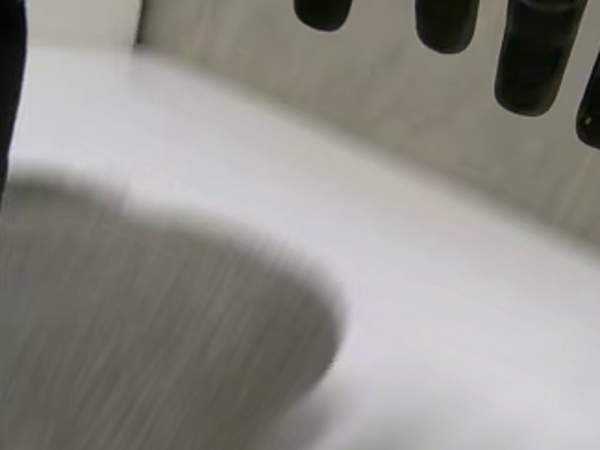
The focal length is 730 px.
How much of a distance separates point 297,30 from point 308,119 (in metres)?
0.093

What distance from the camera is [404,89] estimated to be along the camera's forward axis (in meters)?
0.720

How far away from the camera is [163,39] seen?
3.027 feet

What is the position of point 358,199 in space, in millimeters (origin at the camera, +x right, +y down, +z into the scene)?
(47, -20, 588)

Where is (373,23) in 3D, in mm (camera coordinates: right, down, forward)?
(72, -195, 735)

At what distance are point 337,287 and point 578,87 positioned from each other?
1.049 ft

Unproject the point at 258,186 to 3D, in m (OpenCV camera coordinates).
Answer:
(-0.031, -0.028, 0.557)

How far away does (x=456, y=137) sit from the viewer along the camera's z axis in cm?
69.1

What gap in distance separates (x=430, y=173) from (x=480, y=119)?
0.229 feet

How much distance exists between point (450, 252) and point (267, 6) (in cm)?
40.9

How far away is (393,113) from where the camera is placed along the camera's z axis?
73.1cm

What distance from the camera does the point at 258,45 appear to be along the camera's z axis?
32.67 inches

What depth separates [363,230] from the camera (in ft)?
1.729

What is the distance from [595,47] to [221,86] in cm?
41.3

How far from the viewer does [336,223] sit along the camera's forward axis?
1.722 feet

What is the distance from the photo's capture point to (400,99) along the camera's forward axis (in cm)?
72.4

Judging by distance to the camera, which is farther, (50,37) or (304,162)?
(50,37)

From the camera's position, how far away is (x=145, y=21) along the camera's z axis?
36.80 inches

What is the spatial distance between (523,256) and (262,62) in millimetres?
397
